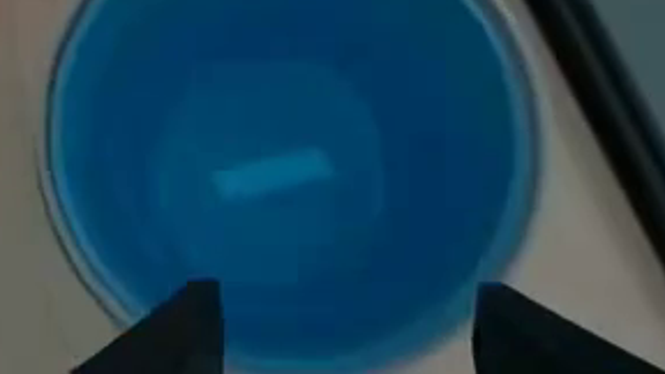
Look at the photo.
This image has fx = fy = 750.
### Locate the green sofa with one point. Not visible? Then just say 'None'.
None

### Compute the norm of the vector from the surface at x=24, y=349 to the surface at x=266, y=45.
0.152 metres

